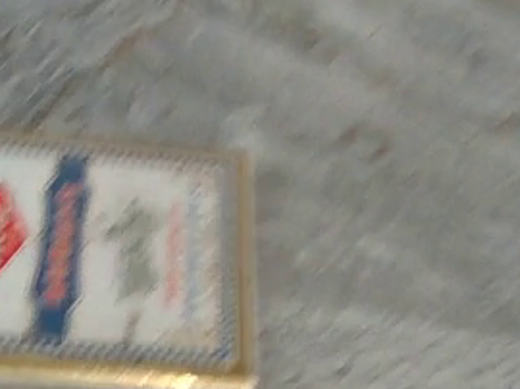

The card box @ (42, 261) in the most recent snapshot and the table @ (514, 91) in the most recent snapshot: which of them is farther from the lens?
The table lies farther out.
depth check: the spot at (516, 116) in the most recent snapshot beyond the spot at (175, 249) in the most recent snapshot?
Yep
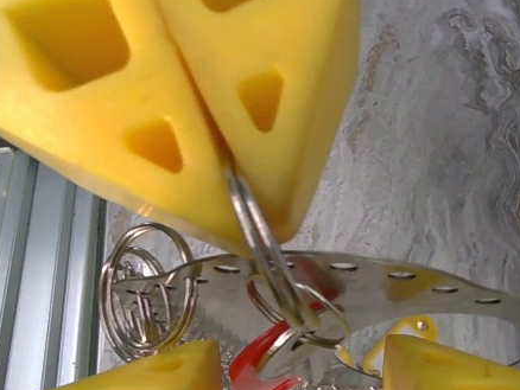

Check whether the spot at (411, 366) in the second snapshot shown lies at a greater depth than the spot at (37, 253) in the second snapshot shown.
Nope
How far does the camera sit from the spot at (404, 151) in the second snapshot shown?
It's roughly 12 inches from the lens.
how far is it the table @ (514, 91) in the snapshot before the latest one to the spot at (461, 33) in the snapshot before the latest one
1 inch
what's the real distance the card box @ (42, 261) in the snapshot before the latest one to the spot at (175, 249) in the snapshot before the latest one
Roughly 1 inch.
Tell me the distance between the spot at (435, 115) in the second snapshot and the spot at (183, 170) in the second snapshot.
It comes to 12 inches.
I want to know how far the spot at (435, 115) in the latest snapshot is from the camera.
The camera is 12 inches from the spot at (435, 115) in the latest snapshot.
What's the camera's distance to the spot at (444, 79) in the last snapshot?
Estimated at 13 inches.
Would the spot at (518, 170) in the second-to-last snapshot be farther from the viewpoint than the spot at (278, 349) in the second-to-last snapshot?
Yep
